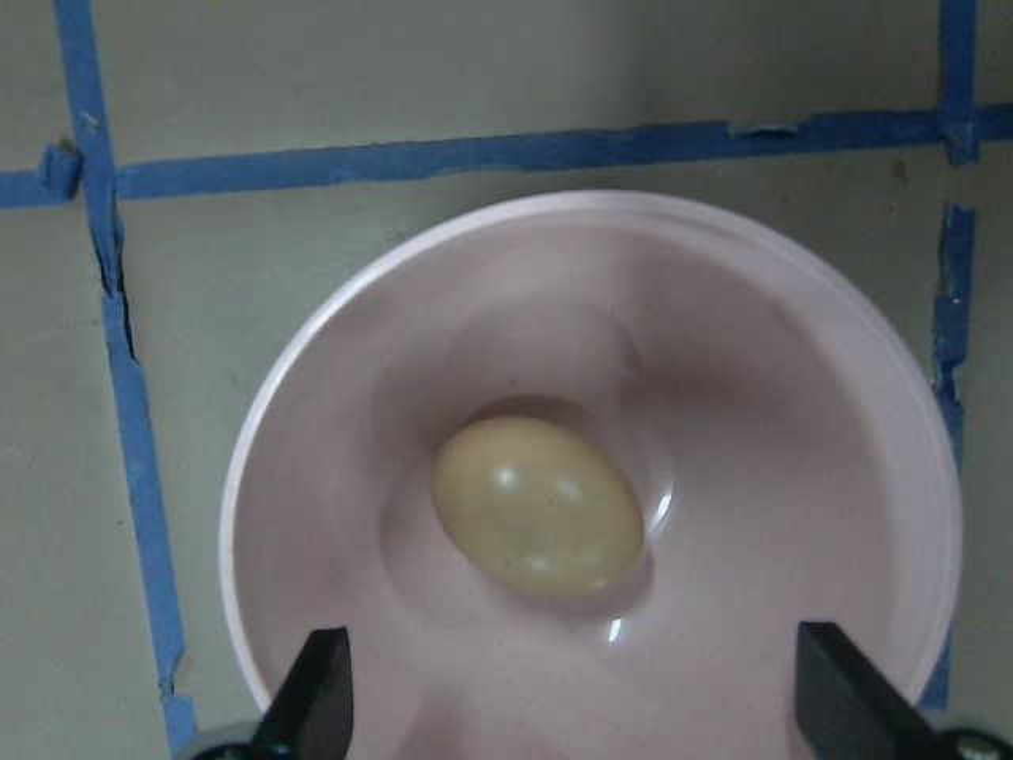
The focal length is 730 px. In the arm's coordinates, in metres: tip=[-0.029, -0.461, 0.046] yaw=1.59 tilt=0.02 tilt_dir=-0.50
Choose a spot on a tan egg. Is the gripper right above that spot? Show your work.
Tan egg: pixel (538, 504)
Going straight down, the gripper lands at: (562, 597)
Offset right in the image ≈ -0.006 m
Offset up in the image ≈ 0.025 m
Image right, in the arm's axes = (cos(yaw), sin(yaw)) = (cos(1.59), sin(1.59)) = (-0.019, 1.000)
Image up, in the arm's axes = (-sin(yaw), cos(yaw)) = (-1.000, -0.019)
Move = offset right × image right + offset up × image up = -0.006 × (-0.019, 1.000) + 0.025 × (-1.000, -0.019) = (-0.025, -0.006) m
Goal = tip + move = (-0.029, -0.461) + (-0.025, -0.006) = (-0.054, -0.467) m
Distance to move = √((-0.025)² + (-0.006)²) = 0.026 m
Lined up (within 0.02 m)? 0.026 ≥ 0.02, so no
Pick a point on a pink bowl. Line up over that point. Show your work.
Pink bowl: pixel (792, 398)
Going straight down, the gripper lands at: (562, 597)
Offset right in the image ≈ 0.056 m
Offset up in the image ≈ 0.050 m
Image right, in the arm's axes = (cos(yaw), sin(yaw)) = (cos(1.59), sin(1.59)) = (-0.019, 1.000)
Image up, in the arm's axes = (-sin(yaw), cos(yaw)) = (-1.000, -0.019)
Move = offset right × image right + offset up × image up = 0.056 × (-0.019, 1.000) + 0.050 × (-1.000, -0.019) = (-0.051, 0.055) m
Goal = tip + move = (-0.029, -0.461) + (-0.051, 0.055) = (-0.080, -0.406) m
Distance to move = √((-0.051)² + 0.055²) = 0.075 m
Lined up before the move (within 0.02 m)? 0.075 ≥ 0.02, so no
